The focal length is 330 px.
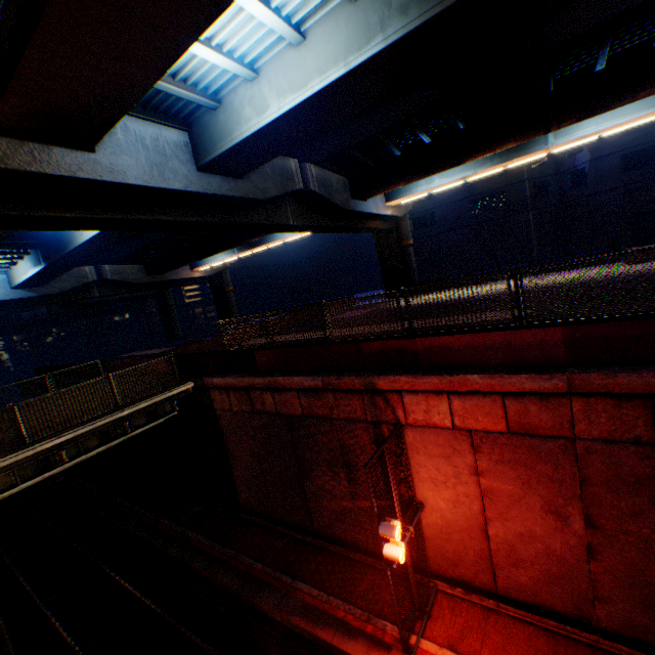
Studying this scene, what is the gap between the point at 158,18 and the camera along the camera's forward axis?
5.53 meters

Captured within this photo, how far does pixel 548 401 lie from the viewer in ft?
22.4

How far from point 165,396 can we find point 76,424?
2836 mm

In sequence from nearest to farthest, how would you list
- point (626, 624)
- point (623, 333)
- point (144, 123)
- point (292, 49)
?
point (623, 333) < point (626, 624) < point (292, 49) < point (144, 123)

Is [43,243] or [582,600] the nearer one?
[582,600]

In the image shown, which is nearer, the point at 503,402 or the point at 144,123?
the point at 503,402

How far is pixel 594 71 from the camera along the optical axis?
13469 millimetres

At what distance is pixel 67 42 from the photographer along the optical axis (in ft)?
18.4

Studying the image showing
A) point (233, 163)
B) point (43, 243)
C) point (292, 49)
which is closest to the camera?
point (292, 49)

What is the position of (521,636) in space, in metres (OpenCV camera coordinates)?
(4.57, 7.27, 7.71)

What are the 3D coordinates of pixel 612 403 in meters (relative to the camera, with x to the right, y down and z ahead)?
(5.42, 1.45, 6.23)

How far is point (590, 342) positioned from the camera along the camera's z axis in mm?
6371

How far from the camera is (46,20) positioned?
16.9 feet

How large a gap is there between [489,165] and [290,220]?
531 inches

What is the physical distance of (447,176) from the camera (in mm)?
22312

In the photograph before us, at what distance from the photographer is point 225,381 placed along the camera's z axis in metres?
12.5

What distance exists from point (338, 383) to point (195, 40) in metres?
8.27

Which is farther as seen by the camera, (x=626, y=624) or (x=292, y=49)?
(x=292, y=49)

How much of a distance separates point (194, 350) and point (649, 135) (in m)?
39.7

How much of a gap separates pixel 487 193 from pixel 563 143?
54.7ft

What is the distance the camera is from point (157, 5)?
529 cm

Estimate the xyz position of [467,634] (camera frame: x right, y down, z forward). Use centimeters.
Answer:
(341, 748, 799)

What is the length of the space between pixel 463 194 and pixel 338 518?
35.7 meters
